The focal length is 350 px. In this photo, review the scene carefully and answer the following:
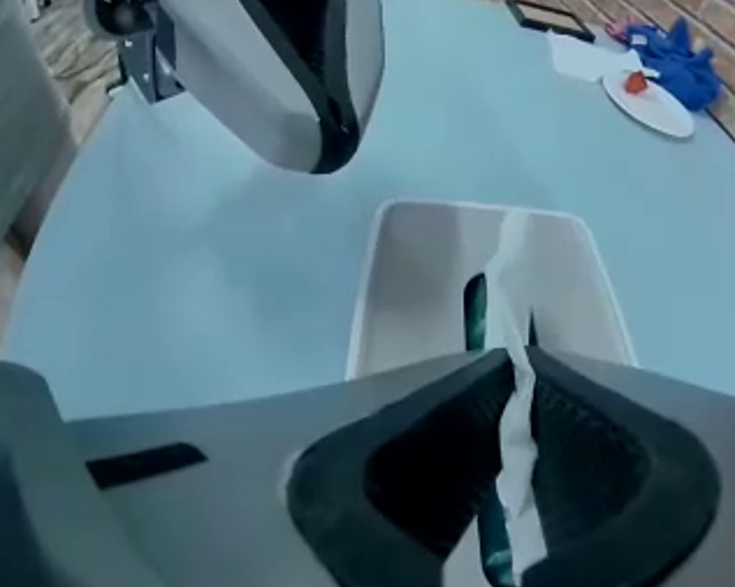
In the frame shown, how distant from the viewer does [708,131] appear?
0.309m

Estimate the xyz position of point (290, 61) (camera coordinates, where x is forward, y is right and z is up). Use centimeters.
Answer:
(9.9, -2.9, 6.8)

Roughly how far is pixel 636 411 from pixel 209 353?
223 millimetres

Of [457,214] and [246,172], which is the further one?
[246,172]

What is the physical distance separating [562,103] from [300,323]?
0.365m

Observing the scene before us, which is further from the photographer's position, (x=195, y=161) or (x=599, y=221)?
(x=195, y=161)

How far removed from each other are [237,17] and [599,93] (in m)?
0.455

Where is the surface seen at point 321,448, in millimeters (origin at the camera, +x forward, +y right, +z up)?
(66, -9, -27)

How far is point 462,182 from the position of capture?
27.6cm

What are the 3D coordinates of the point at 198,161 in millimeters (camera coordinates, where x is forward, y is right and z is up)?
(294, -148, 100)

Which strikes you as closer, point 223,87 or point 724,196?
point 223,87

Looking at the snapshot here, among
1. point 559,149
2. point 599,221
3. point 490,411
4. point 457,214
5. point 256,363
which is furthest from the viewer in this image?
point 559,149

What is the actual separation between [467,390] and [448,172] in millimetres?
232

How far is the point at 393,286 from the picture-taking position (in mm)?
197

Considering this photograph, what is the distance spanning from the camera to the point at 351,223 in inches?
10.37

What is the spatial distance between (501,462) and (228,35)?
0.498 ft

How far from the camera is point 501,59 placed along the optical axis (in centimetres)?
36.7

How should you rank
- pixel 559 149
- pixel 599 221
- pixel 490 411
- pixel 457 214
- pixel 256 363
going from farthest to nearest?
pixel 559 149, pixel 599 221, pixel 256 363, pixel 457 214, pixel 490 411

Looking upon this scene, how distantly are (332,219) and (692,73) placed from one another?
57.8 centimetres

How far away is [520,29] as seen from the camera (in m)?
0.417

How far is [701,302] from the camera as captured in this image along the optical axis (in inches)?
8.28

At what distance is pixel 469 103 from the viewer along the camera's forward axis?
32.3 cm

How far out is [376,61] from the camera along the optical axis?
0.113 meters
